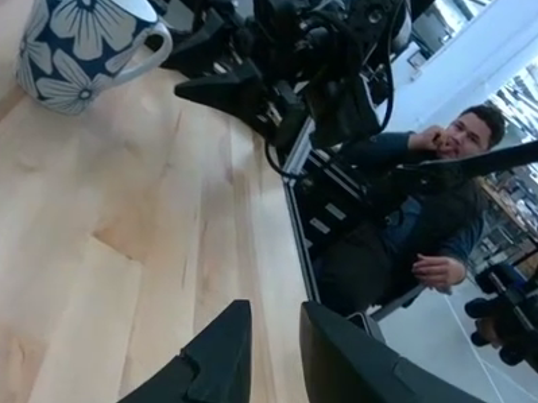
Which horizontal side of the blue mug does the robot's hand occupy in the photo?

right

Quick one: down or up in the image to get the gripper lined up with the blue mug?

up

